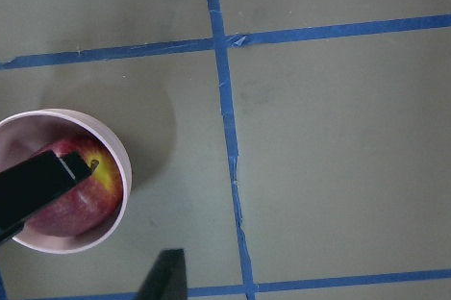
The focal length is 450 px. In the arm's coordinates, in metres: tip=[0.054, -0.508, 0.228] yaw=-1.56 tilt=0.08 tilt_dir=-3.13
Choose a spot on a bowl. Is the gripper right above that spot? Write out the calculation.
Bowl: pixel (5, 130)
Where the gripper would land: (301, 116)
Gap right in the image ~ -0.230 m
Gap up in the image ~ 0.004 m
Image right, in the arm's axes = (cos(yaw), sin(yaw)) = (cos(-1.56), sin(-1.56)) = (0.011, -1.000)
Image up, in the arm's axes = (-sin(yaw), cos(yaw)) = (1.000, 0.011)
Move = gap right * image right + gap up * image up = -0.230 * (0.011, -1.000) + 0.004 * (1.000, 0.011) = (0.001, 0.230) m
New position = tip + move = (0.054, -0.508) + (0.001, 0.230) = (0.055, -0.278) m
Length of the move = sqrt(0.001**2 + 0.230**2) = 0.230 m
Lined up (within 0.02 m)? 0.230 >= 0.02, so no
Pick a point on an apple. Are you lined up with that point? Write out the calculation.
Apple: pixel (92, 191)
Where the gripper would land: (301, 116)
Gap right in the image ~ -0.157 m
Gap up in the image ~ -0.039 m
Image right, in the arm's axes = (cos(yaw), sin(yaw)) = (cos(-1.56), sin(-1.56)) = (0.011, -1.000)
Image up, in the arm's axes = (-sin(yaw), cos(yaw)) = (1.000, 0.011)
Move = gap right * image right + gap up * image up = -0.157 * (0.011, -1.000) + (-0.039) * (1.000, 0.011) = (-0.041, 0.157) m
New position = tip + move = (0.054, -0.508) + (-0.041, 0.157) = (0.013, -0.351) m
Length of the move = sqrt((-0.041)**2 + 0.157**2) = 0.162 m
Lined up (within 0.02 m)? 0.162 >= 0.02, so no
